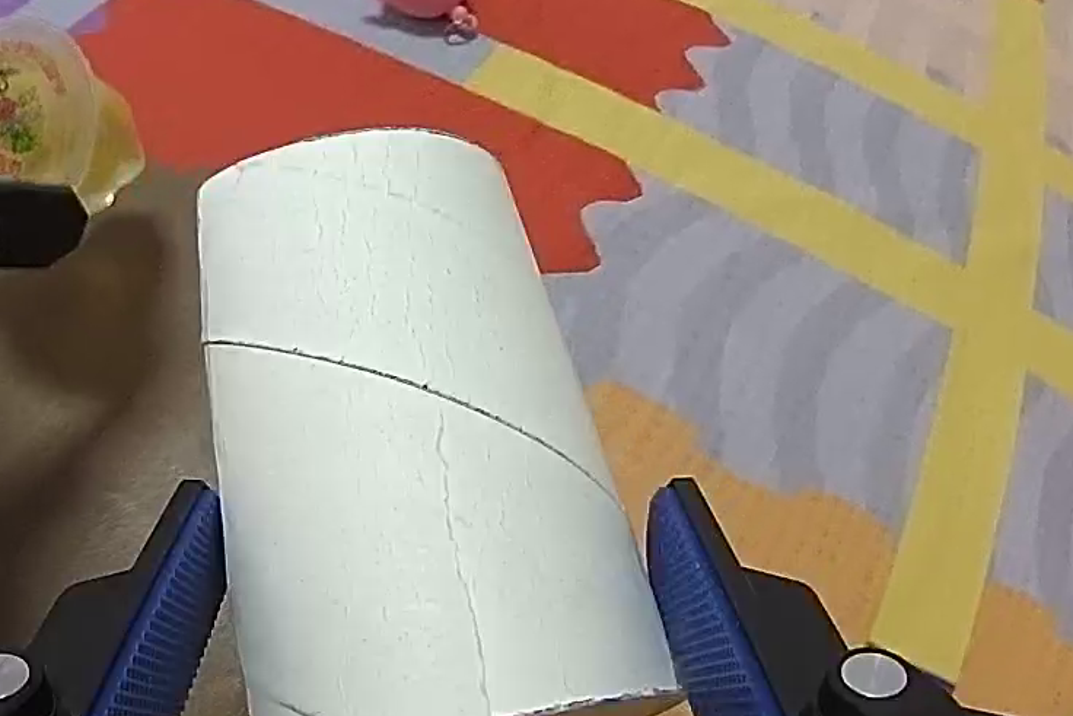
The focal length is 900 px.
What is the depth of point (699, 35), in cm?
28.6
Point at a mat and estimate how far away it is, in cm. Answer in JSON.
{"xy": [967, 153], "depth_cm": 26.5}
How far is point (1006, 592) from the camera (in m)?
0.175
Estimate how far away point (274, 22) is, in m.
0.275
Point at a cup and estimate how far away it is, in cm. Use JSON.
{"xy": [34, 131], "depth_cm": 16.3}
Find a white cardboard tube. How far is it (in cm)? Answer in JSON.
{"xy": [420, 474], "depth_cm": 10.7}
